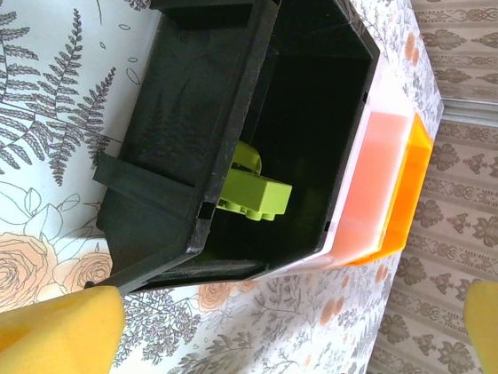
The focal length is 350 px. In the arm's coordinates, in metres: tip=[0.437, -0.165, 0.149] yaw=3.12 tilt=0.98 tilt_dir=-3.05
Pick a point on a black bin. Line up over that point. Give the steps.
Black bin: pixel (308, 61)
Going straight down, the gripper lands at: (64, 194)
Offset right in the image ≈ 0.165 m
Offset up in the image ≈ 0.053 m
Image right, in the arm's axes = (cos(yaw), sin(yaw)) = (cos(3.12), sin(3.12)) = (-1.000, 0.022)
Image up, in the arm's axes = (-sin(yaw), cos(yaw)) = (-0.022, -1.000)
Move = offset right × image right + offset up × image up = 0.165 × (-1.000, 0.022) + 0.053 × (-0.022, -1.000) = (-0.166, -0.049) m
Goal = tip + move = (0.437, -0.165) + (-0.166, -0.049) = (0.271, -0.214) m
Length of the move = √((-0.166)² + (-0.049)²) = 0.173 m
Already lined up (within 0.02 m)? 0.173 ≥ 0.02, so no
